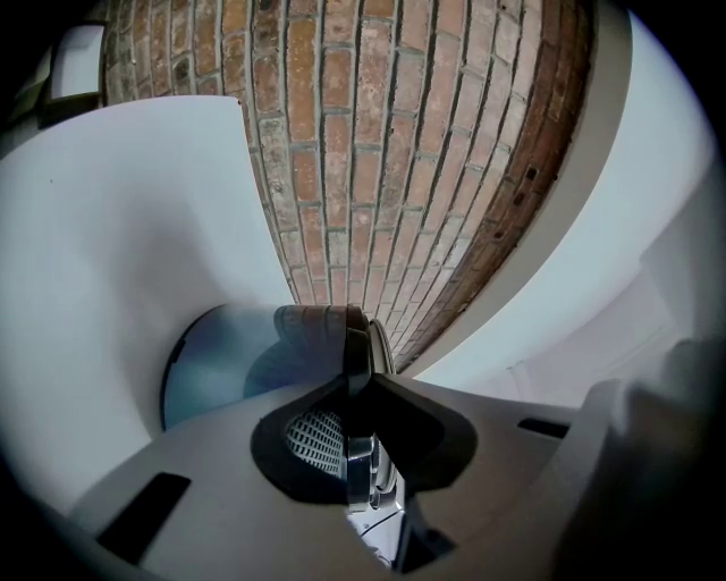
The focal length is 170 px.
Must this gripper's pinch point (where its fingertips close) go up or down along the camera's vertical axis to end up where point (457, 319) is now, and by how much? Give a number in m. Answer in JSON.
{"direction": "down", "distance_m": 0.080}

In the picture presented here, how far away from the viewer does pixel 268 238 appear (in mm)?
367

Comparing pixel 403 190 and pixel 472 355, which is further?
pixel 472 355

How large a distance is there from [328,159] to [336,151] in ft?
0.07

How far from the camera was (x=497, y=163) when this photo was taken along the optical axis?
265mm

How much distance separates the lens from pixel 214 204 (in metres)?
0.18

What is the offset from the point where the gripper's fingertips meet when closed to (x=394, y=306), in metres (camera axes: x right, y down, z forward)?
(0.129, 0.014, 0.544)

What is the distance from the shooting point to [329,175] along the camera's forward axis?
29.7cm

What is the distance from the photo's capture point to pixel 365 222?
1.257ft

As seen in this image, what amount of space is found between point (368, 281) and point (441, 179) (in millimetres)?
342

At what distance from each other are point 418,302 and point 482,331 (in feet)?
0.94

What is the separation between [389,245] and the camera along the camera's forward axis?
43.5 cm

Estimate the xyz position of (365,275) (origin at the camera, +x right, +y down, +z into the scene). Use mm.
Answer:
(21, -43, 513)

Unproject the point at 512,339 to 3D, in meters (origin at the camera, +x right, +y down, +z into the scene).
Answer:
(0.799, 0.263, 0.703)

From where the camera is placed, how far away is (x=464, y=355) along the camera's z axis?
79.6 cm

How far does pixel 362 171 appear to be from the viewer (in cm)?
29.6

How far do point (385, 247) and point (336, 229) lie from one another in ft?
0.44

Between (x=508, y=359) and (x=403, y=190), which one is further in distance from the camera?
(x=508, y=359)

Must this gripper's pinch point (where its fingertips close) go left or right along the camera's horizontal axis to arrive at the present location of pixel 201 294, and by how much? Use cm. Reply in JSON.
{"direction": "left", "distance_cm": 19.7}

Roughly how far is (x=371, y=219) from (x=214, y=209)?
0.30 metres

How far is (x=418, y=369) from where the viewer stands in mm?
1059

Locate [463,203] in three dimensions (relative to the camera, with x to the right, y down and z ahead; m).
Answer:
(0.247, -0.203, 0.345)

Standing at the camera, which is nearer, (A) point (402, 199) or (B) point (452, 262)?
(A) point (402, 199)

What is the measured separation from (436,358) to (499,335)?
0.35 meters

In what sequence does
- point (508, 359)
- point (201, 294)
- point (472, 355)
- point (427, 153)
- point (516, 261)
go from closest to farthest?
1. point (201, 294)
2. point (427, 153)
3. point (516, 261)
4. point (472, 355)
5. point (508, 359)

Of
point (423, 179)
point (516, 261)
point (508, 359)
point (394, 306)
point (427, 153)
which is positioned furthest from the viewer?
point (508, 359)

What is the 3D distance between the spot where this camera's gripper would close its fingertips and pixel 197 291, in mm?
209
